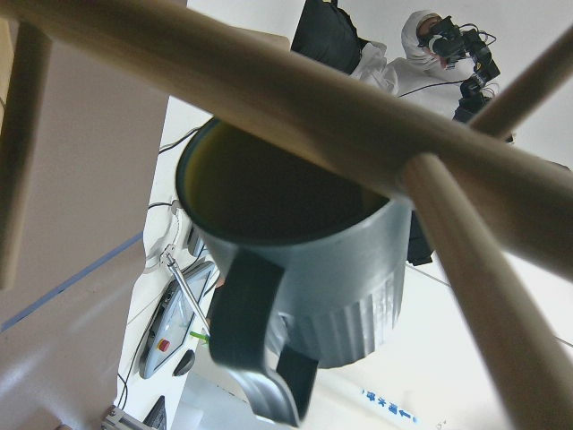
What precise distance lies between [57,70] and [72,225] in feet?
0.487

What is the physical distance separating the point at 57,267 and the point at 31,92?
0.311 meters

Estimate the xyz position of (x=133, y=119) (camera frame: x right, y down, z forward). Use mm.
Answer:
(-145, -93, 396)

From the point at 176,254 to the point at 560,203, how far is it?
0.938 meters

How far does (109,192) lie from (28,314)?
0.440ft

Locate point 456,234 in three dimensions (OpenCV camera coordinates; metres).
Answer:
(0.031, 0.003, 0.077)

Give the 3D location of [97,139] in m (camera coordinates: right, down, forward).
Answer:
(-0.164, -0.068, 0.360)

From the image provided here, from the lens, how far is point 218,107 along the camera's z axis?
0.365ft

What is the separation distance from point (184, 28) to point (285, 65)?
28mm

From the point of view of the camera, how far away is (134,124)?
39.9cm

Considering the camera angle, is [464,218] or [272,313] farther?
[272,313]

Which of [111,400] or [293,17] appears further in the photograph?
[293,17]

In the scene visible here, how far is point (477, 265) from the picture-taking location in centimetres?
7.0

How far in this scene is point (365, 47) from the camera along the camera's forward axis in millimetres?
1413

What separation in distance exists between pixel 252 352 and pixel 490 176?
7.6 cm

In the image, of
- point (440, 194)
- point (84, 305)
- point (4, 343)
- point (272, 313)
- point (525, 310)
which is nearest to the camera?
point (525, 310)

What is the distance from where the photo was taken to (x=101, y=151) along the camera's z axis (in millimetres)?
373

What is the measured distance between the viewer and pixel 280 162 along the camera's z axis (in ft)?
0.482

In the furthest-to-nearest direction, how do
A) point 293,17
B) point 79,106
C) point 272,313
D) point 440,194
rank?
point 293,17, point 79,106, point 272,313, point 440,194

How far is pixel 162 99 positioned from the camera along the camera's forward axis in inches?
16.72

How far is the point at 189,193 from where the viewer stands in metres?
0.138

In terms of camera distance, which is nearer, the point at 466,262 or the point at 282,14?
the point at 466,262

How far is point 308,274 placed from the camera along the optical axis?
13.0 cm
